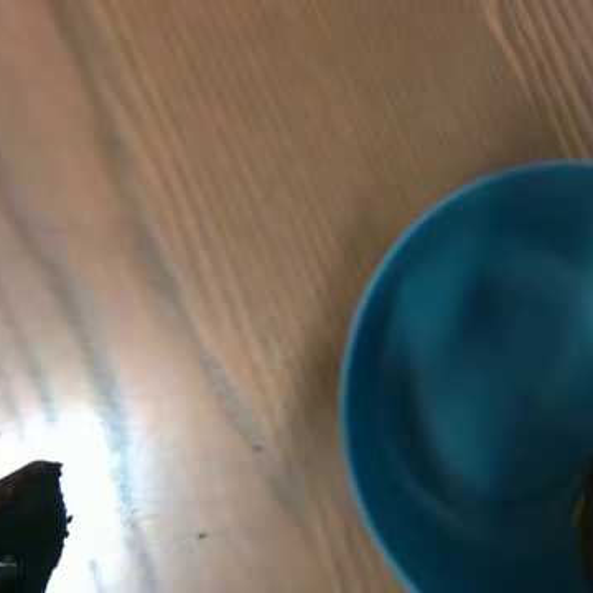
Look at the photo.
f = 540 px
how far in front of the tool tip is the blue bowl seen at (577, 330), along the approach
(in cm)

14.3 cm

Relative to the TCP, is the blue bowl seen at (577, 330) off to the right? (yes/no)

yes

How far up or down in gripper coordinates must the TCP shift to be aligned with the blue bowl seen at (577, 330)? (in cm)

down: 4.9 cm

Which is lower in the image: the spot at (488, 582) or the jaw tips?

the spot at (488, 582)

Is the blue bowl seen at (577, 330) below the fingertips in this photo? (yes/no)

no

